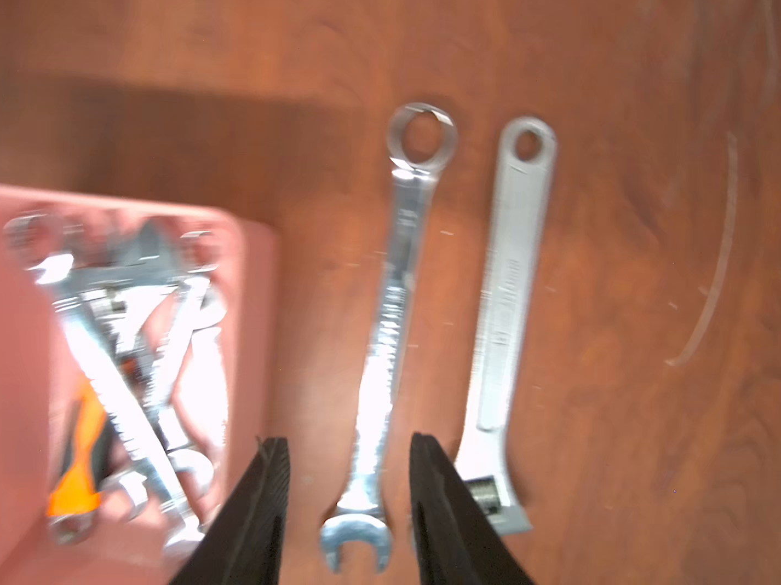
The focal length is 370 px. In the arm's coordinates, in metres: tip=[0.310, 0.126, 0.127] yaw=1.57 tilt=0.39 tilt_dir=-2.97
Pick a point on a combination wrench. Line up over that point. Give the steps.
Combination wrench: pixel (394, 293)
Where the gripper would land: (374, 332)
Error right in the picture ≈ 0.011 m
Error up in the picture ≈ 0.021 m
Picture right, in the arm's axes = (cos(yaw), sin(yaw)) = (cos(1.57), sin(1.57)) = (0.001, 1.000)
Picture up, in the arm's axes = (-sin(yaw), cos(yaw)) = (-1.000, 0.001)
Move = error right × picture right + error up × picture up = 0.011 × (0.001, 1.000) + 0.021 × (-1.000, 0.001) = (-0.021, 0.011) m
Target = tip + move = (0.310, 0.126) + (-0.021, 0.011) = (0.289, 0.137) m
Length of the move = √((-0.021)² + 0.011²) = 0.024 m
Lined up to begin with (within 0.02 m)? 0.024 ≥ 0.02, so no
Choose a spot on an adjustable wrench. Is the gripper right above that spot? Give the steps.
Adjustable wrench: pixel (504, 293)
Where the gripper would land: (374, 332)
Error right in the picture ≈ 0.070 m
Error up in the picture ≈ 0.023 m
Picture right, in the arm's axes = (cos(yaw), sin(yaw)) = (cos(1.57), sin(1.57)) = (0.001, 1.000)
Picture up, in the arm's axes = (-sin(yaw), cos(yaw)) = (-1.000, 0.001)
Move = error right × picture right + error up × picture up = 0.070 × (0.001, 1.000) + 0.023 × (-1.000, 0.001) = (-0.023, 0.070) m
Target = tip + move = (0.310, 0.126) + (-0.023, 0.070) = (0.287, 0.196) m
Length of the move = √((-0.023)² + 0.070²) = 0.074 m
Lined up (within 0.02 m)? 0.074 ≥ 0.02, so no
